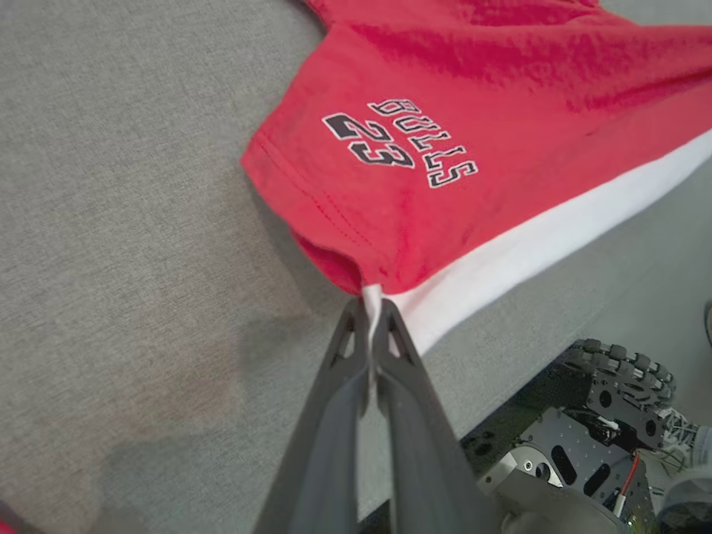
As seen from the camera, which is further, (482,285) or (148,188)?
(148,188)

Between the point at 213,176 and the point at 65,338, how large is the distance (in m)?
0.10

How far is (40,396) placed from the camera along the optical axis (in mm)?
163

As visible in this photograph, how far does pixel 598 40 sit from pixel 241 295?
228 millimetres

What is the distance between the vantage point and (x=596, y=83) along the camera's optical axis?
0.608ft

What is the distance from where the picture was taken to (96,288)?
17.2 centimetres

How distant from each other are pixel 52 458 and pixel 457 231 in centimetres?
20.0

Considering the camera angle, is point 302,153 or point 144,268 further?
point 144,268

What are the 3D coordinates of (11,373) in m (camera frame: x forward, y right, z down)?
(0.161, -0.149, 0.046)

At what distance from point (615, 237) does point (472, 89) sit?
7.60 inches

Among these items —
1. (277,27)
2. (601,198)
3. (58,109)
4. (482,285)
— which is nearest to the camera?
(482,285)

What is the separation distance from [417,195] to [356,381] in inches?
3.42

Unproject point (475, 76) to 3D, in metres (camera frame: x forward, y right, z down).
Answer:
(0.194, 0.066, -0.105)

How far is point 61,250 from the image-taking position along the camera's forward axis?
17.0cm

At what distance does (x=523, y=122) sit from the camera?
0.18m

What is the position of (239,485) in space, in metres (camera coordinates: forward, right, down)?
(0.188, -0.059, 0.110)

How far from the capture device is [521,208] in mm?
139

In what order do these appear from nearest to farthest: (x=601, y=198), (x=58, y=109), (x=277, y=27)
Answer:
(x=601, y=198)
(x=58, y=109)
(x=277, y=27)

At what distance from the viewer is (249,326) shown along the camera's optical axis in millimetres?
191

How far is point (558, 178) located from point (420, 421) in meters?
0.13

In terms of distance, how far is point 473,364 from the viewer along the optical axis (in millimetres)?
235

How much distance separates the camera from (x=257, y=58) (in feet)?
0.68

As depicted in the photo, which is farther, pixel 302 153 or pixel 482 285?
pixel 302 153
